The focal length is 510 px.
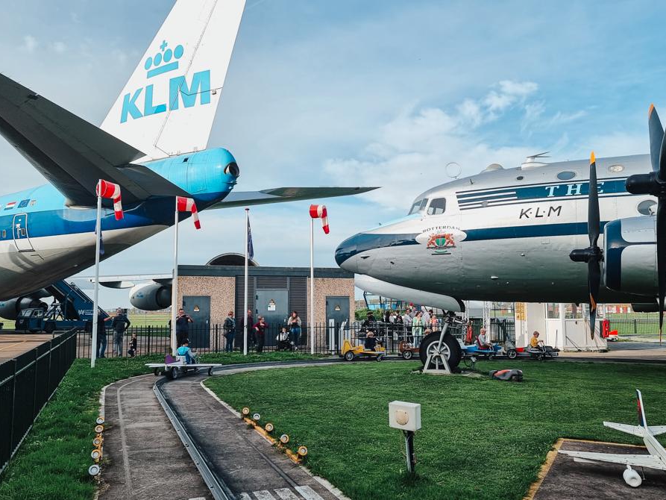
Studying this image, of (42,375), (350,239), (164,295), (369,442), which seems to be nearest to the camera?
(369,442)

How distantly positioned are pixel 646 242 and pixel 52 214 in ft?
77.2

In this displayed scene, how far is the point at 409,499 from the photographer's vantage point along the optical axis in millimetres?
5593

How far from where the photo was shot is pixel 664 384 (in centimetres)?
1409

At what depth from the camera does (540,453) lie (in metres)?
7.45

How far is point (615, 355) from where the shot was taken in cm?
2502

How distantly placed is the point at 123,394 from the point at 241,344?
1601cm

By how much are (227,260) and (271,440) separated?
29.1 meters

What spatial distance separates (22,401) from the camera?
8.12 m

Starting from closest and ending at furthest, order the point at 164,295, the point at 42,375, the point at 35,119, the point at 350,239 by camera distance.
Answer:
the point at 42,375 → the point at 35,119 → the point at 350,239 → the point at 164,295

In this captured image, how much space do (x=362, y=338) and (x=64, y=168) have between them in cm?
1437

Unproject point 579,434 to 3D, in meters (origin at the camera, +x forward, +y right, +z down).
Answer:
(8.41, 4.00, 3.00)

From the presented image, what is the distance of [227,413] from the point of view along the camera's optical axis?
412 inches

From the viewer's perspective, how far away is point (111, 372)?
16970 mm

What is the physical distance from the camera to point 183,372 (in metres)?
16.7

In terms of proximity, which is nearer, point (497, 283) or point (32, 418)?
point (32, 418)

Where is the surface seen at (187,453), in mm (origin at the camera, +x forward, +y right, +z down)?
(7627, -2180, 3045)

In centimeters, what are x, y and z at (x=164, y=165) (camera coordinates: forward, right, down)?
(1955, -648, -325)

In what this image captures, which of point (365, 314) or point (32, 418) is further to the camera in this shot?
point (365, 314)

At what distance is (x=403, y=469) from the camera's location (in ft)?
21.7

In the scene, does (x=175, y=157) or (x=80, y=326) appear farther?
(x=80, y=326)

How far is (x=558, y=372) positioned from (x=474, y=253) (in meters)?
5.41

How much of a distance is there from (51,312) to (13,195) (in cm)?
1386
